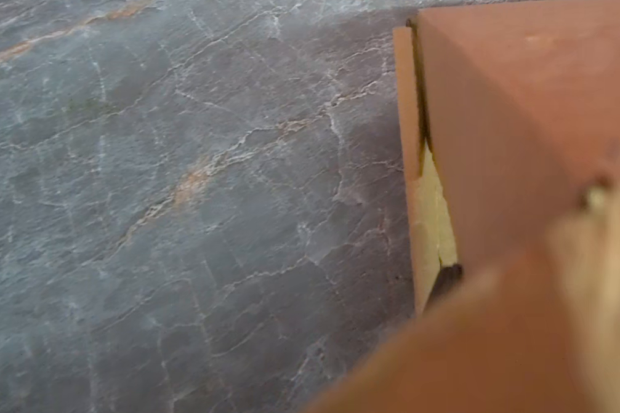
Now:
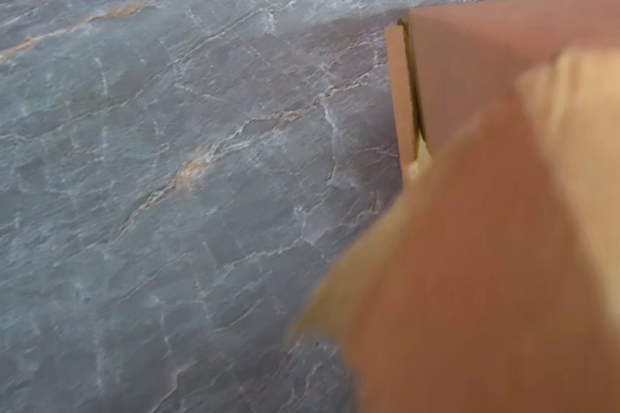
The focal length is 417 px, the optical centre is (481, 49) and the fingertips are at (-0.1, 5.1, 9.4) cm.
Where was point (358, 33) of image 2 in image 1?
[366, 38]
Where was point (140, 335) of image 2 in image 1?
[136, 359]
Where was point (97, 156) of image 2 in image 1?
[94, 166]
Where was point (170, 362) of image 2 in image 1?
[167, 389]
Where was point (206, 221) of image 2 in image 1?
[206, 238]
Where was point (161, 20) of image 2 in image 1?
[162, 22]
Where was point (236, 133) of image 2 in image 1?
[239, 143]
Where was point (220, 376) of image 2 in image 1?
[218, 406]
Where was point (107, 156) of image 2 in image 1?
[104, 166]
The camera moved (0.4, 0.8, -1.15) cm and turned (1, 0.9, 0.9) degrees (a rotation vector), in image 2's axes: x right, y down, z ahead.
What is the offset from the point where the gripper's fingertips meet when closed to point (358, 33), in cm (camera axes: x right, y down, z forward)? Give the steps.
In image 1: (366, 38)
Lens distortion: small
With the camera's turn undone = (366, 38) rotated by (-1, -0.9, -0.9) degrees = (359, 47)
Parallax in y = 47 - 33 = 14 px
Pixels from centre = 47 - 49 = -2 px
Depth = (focal length × move down - pixels from centre × move ahead) / parallax = (417 × 0.8 - (-2) × (-1.15)) / 14 = (333.6 - 2.3) / 14 = 331.3 / 14 = 23.7 cm
Right of the camera = (x - centre x) × depth / focal length = (358 - 481) × 23.7 / 417 = -7.0 cm
Down from the camera = (y - centre y) × depth / focal length = (33 - 49) × 23.7 / 417 = -0.9 cm
From the fingertips = (right, down, depth) - fingertips = (-7.0, -0.9, 23.7) - (-0.1, 5.1, 9.4) = (-6.9, -6.0, 14.3) cm
Would closing now pinch that exact spot? no
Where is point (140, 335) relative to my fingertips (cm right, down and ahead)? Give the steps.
In image 1: (136, 359)
Lens distortion: small
With the camera's turn undone = (136, 359) rotated by (-1, -0.9, -0.9) degrees = (125, 380)
Parallax in y = 380 - 335 = 45 px
Pixels from centre = 380 - 49 = 331 px
Depth = (focal length × move down - pixels from centre × move ahead) / parallax = (417 × 0.8 - 331 × (-1.15)) / 45 = (333.6 - (-380.65)) / 45 = 714.25 / 45 = 15.9 cm
Right of the camera ≈ -13.1 cm
Down from the camera ≈ 10.3 cm
From the fingertips = (right, down, depth) - fingertips = (-13.1, 10.3, 15.9) - (-0.1, 5.1, 9.4) = (-13.0, 5.2, 6.5) cm
Would closing now pinch that exact spot? no
